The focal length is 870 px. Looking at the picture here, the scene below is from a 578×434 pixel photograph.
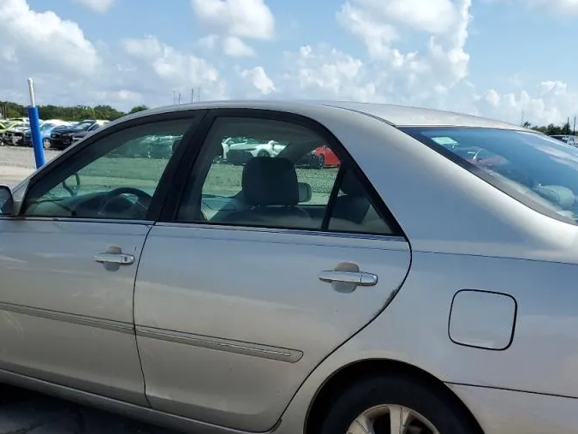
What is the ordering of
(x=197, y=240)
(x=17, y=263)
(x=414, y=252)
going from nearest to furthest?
(x=414, y=252) < (x=197, y=240) < (x=17, y=263)

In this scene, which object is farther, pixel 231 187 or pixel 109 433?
pixel 109 433

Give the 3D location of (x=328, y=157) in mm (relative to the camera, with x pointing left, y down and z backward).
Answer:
(-149, -220, -3274)

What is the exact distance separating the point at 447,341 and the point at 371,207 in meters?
0.61

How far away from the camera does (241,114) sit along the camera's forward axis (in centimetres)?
366

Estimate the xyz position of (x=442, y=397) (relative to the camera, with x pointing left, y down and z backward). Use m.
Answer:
(-0.49, 0.57, -2.70)

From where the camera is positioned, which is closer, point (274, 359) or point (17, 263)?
point (274, 359)

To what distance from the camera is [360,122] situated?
327 centimetres

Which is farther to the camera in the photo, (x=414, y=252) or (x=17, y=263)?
(x=17, y=263)

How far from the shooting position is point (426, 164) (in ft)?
9.78

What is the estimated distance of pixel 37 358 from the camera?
4113 millimetres

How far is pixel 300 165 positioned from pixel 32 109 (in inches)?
315

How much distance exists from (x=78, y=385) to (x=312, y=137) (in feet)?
5.18

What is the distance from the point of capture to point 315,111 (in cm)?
343

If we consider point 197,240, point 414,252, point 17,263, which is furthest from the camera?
point 17,263

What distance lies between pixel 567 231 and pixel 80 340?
7.20 ft

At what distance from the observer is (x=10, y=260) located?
13.8 ft

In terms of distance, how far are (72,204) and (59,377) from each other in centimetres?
80

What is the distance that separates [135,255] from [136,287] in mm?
134

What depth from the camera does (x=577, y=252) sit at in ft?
8.36

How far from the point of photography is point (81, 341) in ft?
12.6

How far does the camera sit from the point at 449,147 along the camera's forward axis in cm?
312

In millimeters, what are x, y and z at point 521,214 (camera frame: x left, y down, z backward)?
(-739, -10, -2722)
